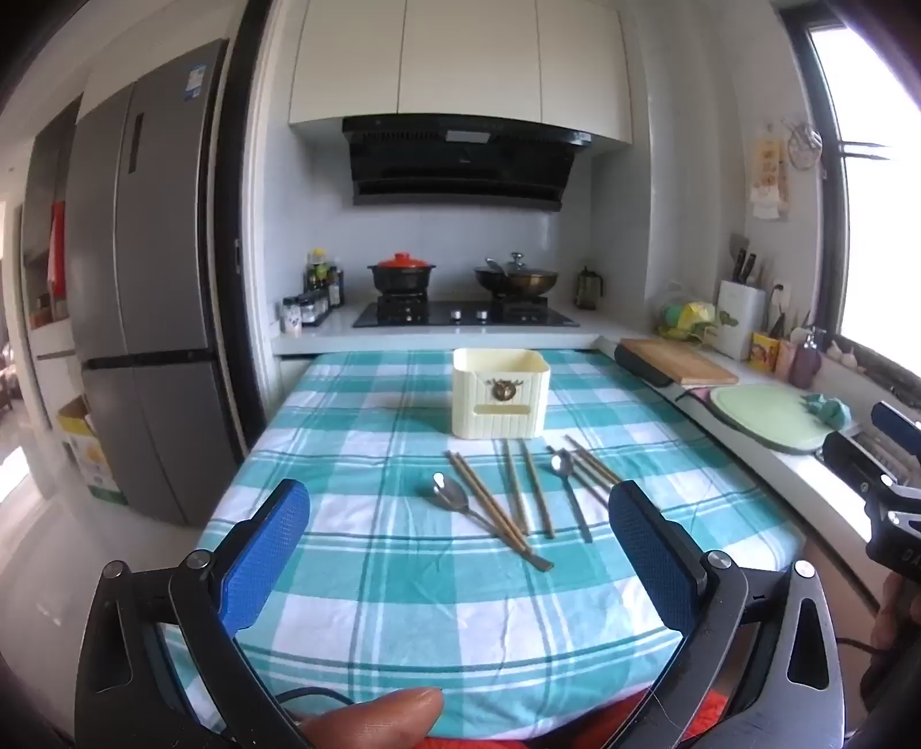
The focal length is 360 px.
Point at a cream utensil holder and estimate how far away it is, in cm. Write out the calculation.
Location: (500, 388)
Edges: (452, 393), (547, 394)
Size in pixels = √((547 − 452)² + (394 − 393)²) = 95 px
True size ≈ 15.8 cm
Depth = focal length × true size / size in pixels = 360 × 15.8 / 95 = 59.9 cm
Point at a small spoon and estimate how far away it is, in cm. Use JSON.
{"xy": [561, 464], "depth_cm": 51.5}
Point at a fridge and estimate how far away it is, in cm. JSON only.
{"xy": [158, 388], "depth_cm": 90.5}
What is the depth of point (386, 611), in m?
0.292
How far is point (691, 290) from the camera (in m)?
1.074
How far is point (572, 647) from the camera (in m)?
0.249
